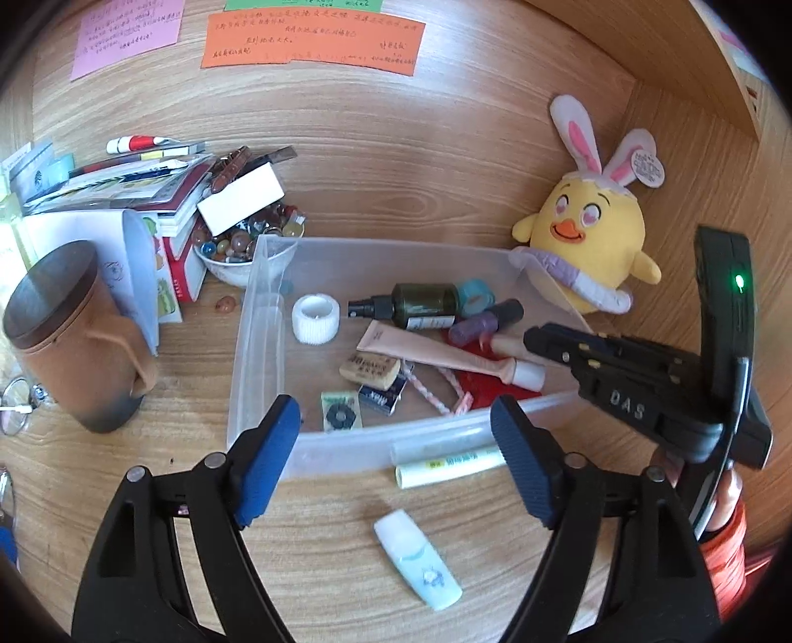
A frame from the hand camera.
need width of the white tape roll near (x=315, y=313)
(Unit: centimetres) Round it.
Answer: 4
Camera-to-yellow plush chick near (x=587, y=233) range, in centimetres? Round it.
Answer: 28
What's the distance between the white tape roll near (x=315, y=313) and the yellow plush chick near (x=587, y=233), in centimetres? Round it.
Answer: 30
